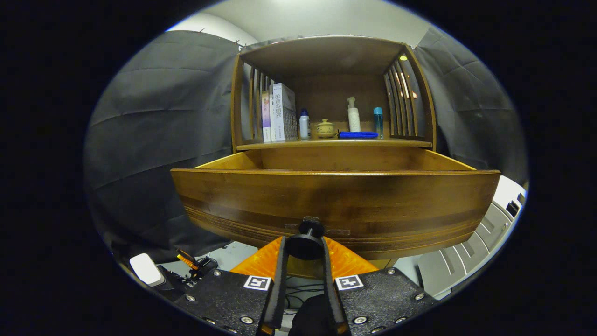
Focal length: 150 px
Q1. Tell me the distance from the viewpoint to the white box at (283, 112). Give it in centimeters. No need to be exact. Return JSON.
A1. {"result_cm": 49}

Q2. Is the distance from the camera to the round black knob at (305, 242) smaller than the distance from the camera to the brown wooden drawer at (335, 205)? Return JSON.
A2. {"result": true}

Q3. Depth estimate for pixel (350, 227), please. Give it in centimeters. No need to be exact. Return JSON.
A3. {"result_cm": 16}

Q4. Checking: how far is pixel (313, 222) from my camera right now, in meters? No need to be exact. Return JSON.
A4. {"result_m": 0.15}

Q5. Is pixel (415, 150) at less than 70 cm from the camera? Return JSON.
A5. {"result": true}

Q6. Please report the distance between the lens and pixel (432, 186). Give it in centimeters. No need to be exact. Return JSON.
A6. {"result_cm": 12}

